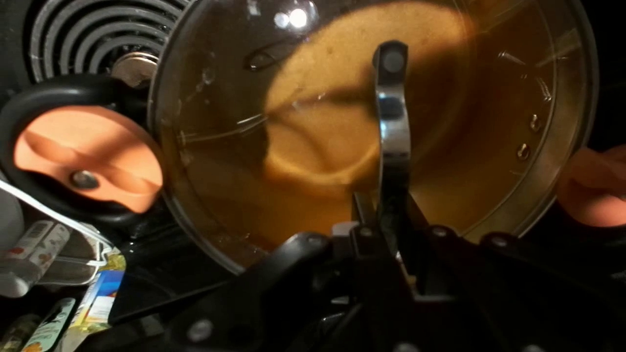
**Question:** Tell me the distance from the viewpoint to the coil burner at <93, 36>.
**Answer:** The coil burner at <93, 36> sits 0.301 m from the camera.

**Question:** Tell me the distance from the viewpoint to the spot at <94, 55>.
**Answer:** The spot at <94, 55> sits 0.311 m from the camera.

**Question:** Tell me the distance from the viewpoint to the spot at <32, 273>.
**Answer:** The spot at <32, 273> sits 0.416 m from the camera.

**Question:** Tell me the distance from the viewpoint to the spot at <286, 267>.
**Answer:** The spot at <286, 267> sits 0.106 m from the camera.

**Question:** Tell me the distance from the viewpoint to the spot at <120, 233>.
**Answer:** The spot at <120, 233> sits 0.440 m from the camera.

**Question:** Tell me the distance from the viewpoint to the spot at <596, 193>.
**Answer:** The spot at <596, 193> sits 0.188 m from the camera.

